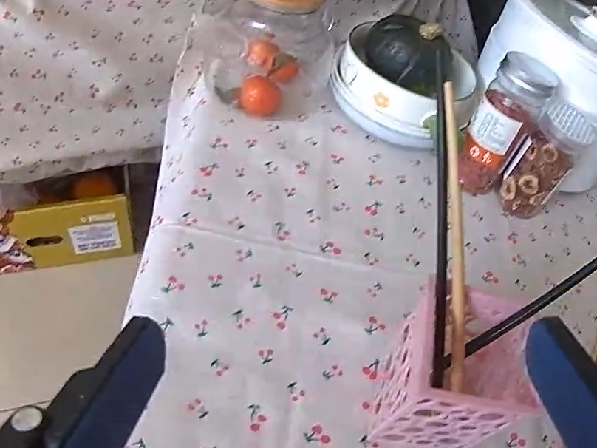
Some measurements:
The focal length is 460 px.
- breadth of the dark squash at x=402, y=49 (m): 0.09
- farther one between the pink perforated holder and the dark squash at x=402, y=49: dark squash
